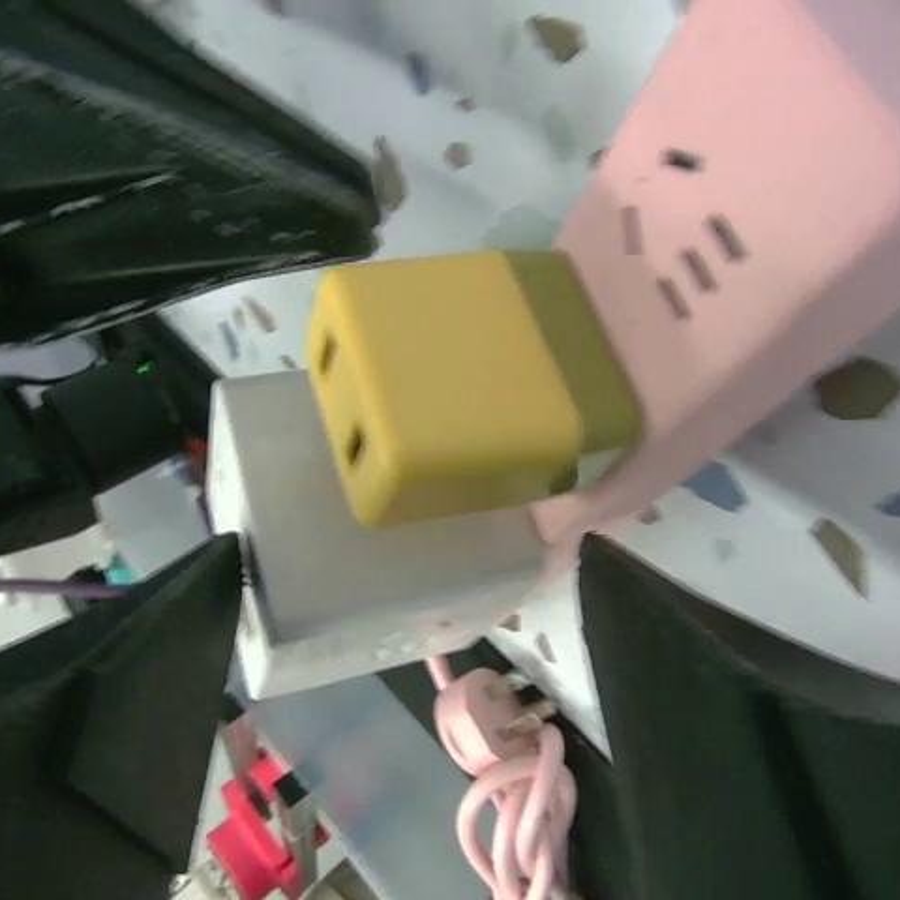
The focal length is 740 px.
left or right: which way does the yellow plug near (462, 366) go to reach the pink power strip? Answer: Right.
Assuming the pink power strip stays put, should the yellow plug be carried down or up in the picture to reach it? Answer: Up.
